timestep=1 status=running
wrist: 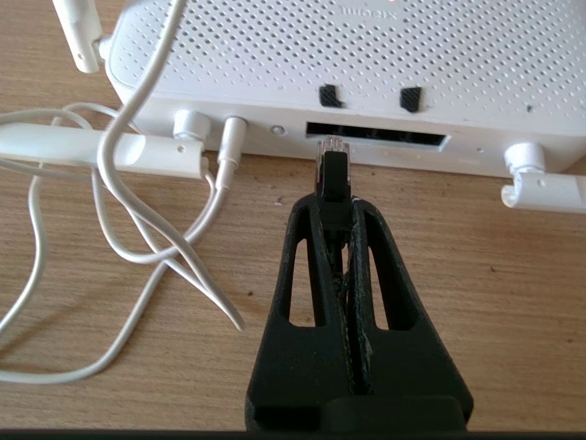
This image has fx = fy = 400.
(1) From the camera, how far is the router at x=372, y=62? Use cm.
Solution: ~14.7 centimetres
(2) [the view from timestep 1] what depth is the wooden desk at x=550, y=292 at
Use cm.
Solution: ~15.4 centimetres
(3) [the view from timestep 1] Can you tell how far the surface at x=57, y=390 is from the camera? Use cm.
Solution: ~13.4 centimetres
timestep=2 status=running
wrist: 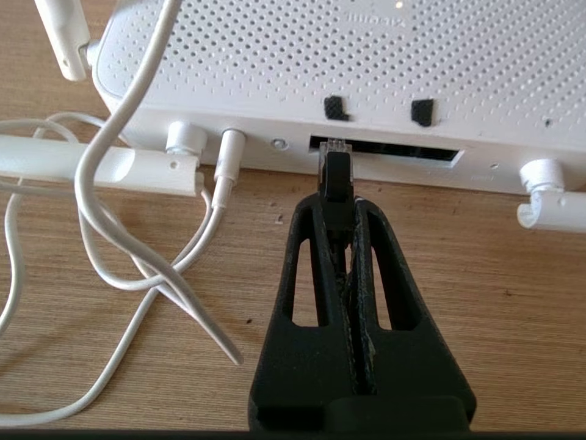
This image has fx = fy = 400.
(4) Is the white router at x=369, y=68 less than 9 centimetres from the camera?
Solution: No
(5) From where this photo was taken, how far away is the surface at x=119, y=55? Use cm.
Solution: ~14.0 centimetres
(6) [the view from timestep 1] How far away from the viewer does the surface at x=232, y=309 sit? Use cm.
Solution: ~12.4 centimetres
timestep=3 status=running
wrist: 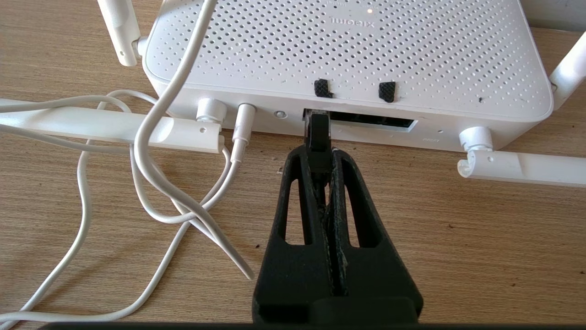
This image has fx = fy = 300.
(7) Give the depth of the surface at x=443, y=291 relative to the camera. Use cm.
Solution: ~13.7 centimetres
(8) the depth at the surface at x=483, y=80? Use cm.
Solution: ~13.7 centimetres
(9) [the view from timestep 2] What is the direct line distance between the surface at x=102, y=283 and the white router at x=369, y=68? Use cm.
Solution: ~12.1 centimetres
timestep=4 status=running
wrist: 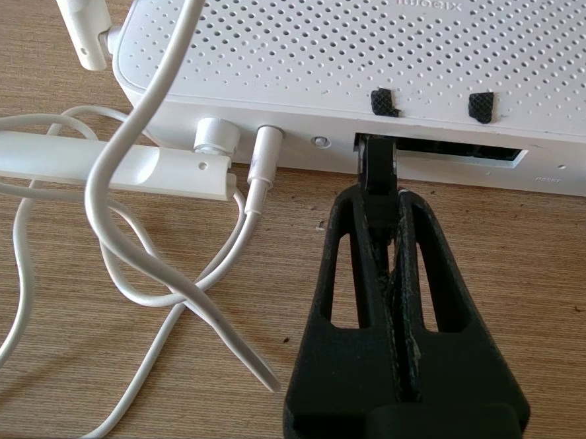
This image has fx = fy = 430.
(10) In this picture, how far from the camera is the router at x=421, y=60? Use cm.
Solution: ~12.9 centimetres
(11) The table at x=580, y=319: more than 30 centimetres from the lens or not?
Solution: No
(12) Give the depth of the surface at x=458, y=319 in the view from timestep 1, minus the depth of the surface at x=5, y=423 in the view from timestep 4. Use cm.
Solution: 2.0 centimetres
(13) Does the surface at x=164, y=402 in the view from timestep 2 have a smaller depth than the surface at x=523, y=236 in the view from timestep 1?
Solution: Yes
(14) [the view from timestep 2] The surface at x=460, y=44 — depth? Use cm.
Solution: ~14.2 centimetres
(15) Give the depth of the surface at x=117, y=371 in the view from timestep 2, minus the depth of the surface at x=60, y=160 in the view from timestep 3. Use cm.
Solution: -2.2 centimetres
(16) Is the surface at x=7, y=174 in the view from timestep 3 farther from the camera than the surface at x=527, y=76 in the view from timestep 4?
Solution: Yes
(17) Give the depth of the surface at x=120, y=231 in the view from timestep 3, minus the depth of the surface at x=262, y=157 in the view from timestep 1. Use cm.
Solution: -3.6 centimetres
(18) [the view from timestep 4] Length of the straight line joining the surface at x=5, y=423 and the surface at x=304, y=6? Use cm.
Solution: ~15.3 centimetres
